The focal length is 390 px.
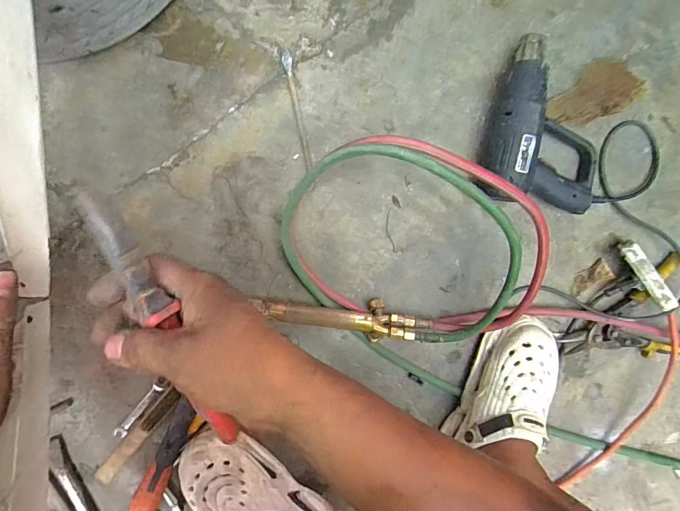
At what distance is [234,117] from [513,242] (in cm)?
41.9

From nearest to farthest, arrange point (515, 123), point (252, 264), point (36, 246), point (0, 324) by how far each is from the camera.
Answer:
point (0, 324)
point (36, 246)
point (515, 123)
point (252, 264)

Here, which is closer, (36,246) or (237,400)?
(237,400)

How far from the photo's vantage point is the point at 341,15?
1.848 ft

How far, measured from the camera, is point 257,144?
576 millimetres

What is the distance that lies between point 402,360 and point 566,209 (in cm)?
33.5

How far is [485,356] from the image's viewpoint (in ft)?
1.953

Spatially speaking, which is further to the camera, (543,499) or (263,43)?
(263,43)

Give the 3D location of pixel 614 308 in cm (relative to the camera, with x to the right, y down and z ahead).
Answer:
(42.4, 8.3, 60.7)

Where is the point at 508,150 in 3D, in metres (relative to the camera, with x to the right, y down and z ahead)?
(0.228, -0.142, 0.531)

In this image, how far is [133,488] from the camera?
61.7 centimetres

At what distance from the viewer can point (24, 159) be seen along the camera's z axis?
0.309 meters

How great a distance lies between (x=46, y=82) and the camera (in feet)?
1.756

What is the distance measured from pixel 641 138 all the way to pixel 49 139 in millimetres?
869

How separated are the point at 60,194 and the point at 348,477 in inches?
22.36

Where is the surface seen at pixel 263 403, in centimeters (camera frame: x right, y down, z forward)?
(-4.6, 9.0, 23.8)

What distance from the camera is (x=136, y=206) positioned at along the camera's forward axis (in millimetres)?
577

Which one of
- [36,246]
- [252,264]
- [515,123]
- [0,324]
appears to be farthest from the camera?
[252,264]

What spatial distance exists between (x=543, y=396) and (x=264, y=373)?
1.630 feet

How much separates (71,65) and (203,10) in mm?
196

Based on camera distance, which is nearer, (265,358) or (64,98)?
(265,358)

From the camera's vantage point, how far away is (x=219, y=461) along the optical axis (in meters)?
0.571

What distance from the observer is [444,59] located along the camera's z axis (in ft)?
1.895
